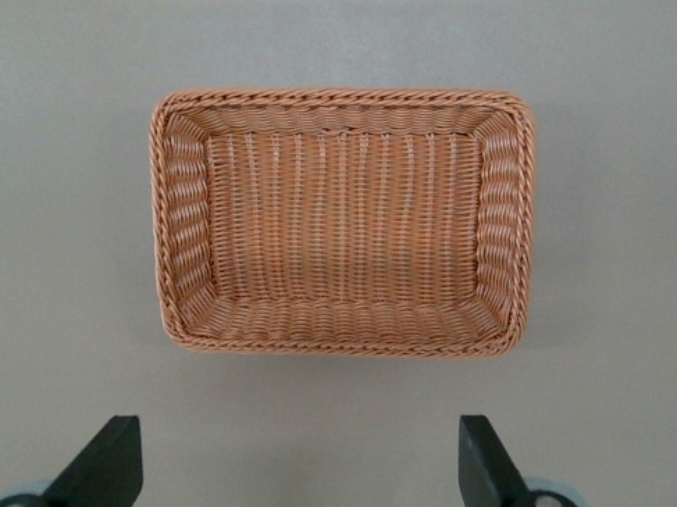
gap fingertips the brown basket @ [345, 221]: 39.1 centimetres
